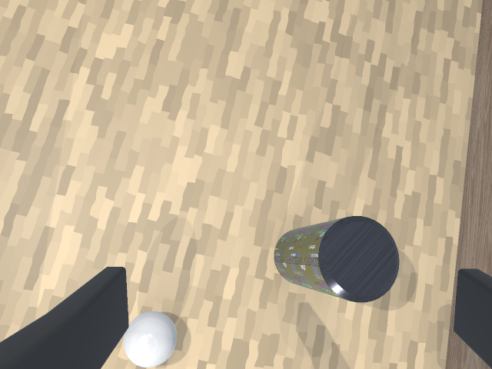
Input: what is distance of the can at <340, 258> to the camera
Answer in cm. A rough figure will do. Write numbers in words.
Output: Twenty-two centimetres.
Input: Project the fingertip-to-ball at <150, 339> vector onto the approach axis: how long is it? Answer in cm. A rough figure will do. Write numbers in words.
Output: Fifteen centimetres.
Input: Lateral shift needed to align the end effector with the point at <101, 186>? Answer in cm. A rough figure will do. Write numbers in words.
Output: Fifteen centimetres to the left.
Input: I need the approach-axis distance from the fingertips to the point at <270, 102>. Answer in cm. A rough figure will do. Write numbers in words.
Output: Twenty-eight centimetres.
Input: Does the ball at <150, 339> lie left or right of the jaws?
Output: Left.
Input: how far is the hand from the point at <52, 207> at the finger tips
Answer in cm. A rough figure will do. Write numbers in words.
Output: Twenty-eight centimetres.
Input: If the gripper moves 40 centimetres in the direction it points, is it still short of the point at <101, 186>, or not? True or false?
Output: False.
